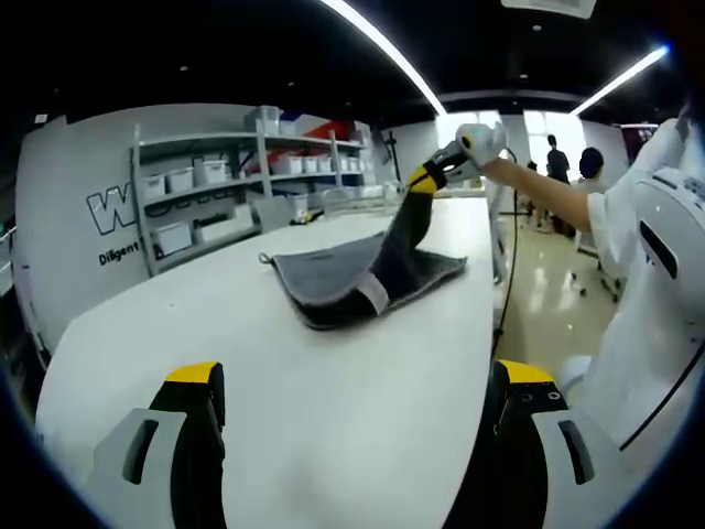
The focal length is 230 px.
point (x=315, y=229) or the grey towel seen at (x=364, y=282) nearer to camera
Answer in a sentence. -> From the camera's viewpoint, the closer of point (x=315, y=229) and the grey towel seen at (x=364, y=282) is the grey towel seen at (x=364, y=282).
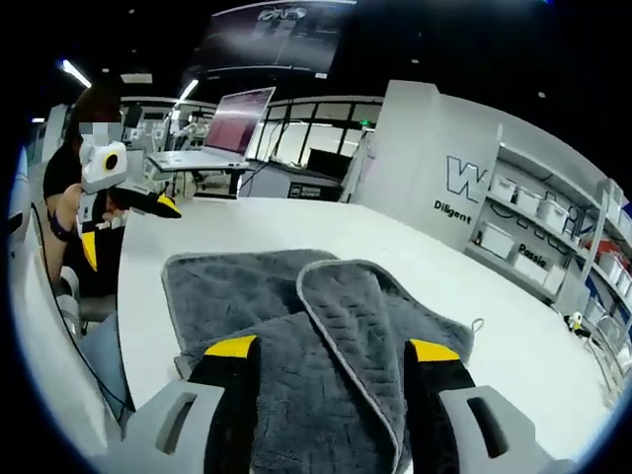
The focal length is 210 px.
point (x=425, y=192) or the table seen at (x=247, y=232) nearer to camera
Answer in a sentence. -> From the camera's viewpoint, the closer of point (x=425, y=192) and the table seen at (x=247, y=232) is the table seen at (x=247, y=232).
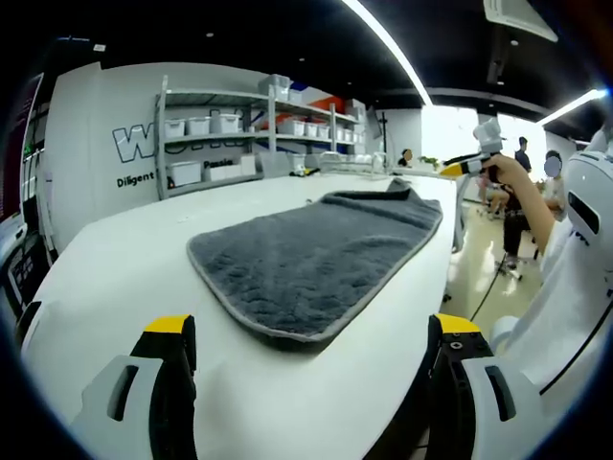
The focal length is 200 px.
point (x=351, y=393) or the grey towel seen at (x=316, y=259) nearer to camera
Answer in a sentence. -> From the camera's viewpoint, the closer of point (x=351, y=393) and the grey towel seen at (x=316, y=259) is point (x=351, y=393).
